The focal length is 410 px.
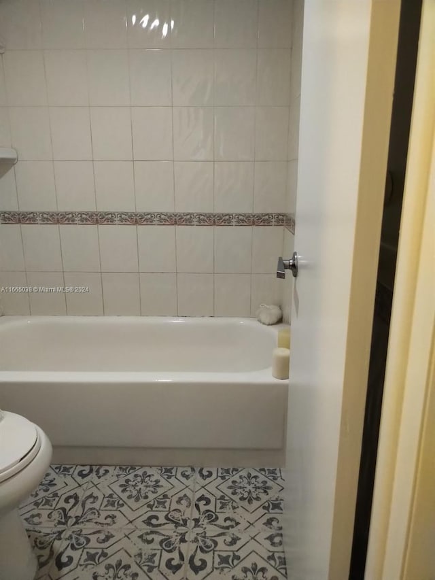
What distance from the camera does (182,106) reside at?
7.11 ft

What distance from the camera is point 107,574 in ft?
4.38

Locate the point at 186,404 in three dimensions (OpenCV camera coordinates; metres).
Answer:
(-0.13, 0.49, 1.75)

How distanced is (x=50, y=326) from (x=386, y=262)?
223 centimetres

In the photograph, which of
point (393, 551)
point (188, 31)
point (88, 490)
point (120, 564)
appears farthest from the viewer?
point (188, 31)

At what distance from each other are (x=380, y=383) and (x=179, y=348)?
1.91m

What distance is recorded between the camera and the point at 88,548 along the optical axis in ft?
4.69

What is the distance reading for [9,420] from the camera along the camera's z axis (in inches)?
53.4

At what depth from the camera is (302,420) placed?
1.02m

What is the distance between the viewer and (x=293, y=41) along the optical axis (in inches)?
80.7

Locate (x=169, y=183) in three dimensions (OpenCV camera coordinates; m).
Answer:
(-0.27, -0.59, 2.27)

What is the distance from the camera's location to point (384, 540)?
1.81 feet

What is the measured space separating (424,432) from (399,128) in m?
0.36

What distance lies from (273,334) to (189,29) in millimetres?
1631

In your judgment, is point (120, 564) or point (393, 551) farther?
point (120, 564)

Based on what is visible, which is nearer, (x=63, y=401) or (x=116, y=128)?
(x=63, y=401)

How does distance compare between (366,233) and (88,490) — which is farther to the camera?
(88,490)

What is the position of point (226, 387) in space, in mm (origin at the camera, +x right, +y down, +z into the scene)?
(39, 412, 1723)

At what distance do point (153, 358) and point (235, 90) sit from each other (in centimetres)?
156

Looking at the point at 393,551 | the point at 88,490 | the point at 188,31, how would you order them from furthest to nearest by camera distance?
the point at 188,31
the point at 88,490
the point at 393,551

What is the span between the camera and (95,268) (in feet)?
7.88

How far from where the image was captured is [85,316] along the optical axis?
2469 millimetres

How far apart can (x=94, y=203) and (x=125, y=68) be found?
2.37 feet
